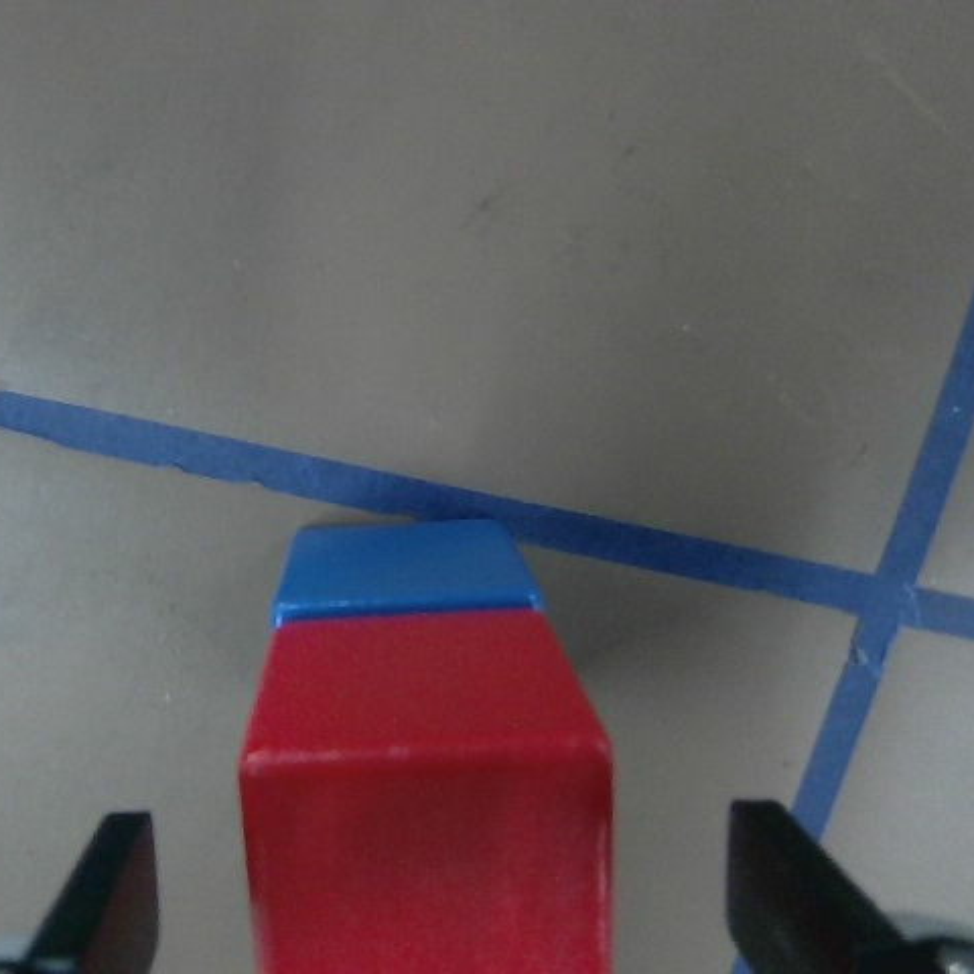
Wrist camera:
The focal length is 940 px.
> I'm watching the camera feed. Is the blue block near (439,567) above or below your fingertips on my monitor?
above
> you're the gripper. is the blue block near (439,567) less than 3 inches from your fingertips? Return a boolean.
true
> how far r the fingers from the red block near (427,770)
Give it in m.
0.039 metres
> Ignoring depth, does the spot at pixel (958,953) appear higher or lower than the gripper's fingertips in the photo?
lower
